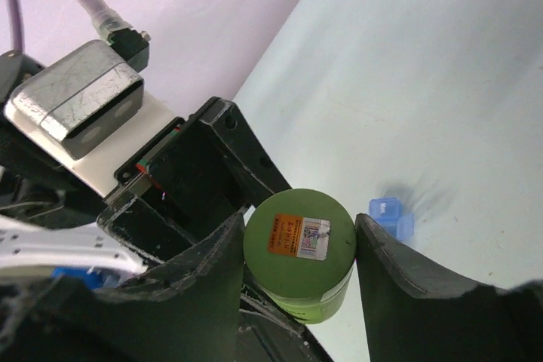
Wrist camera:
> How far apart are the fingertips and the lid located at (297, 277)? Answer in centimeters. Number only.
3.5
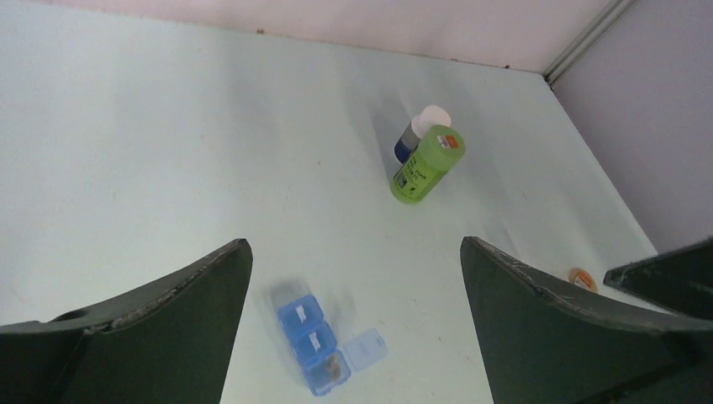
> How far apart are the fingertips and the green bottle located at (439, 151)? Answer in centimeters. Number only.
28.0
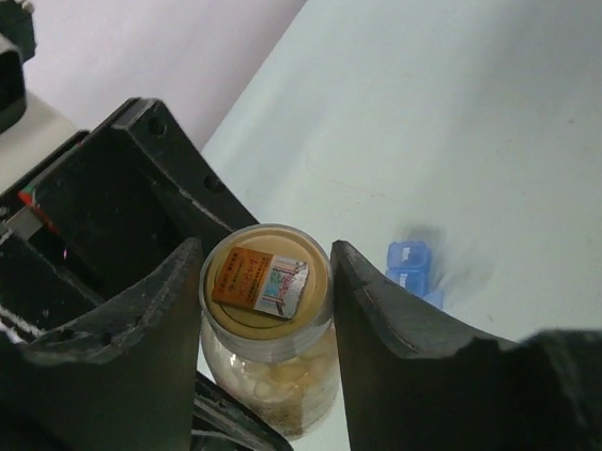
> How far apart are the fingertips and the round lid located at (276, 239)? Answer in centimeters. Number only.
2.1
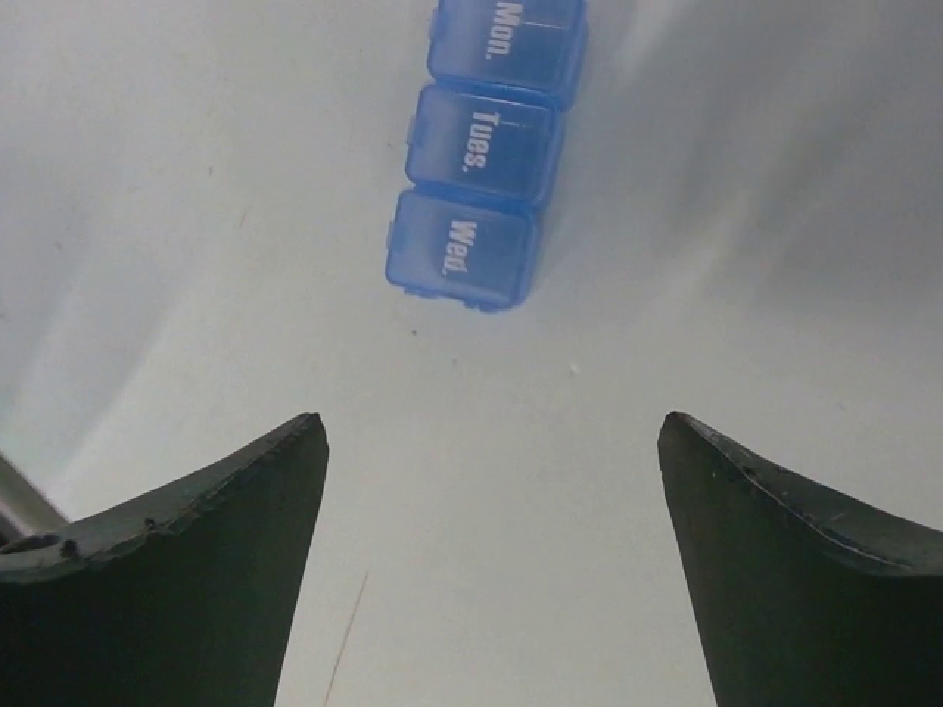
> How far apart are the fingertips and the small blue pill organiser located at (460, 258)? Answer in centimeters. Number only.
4.9
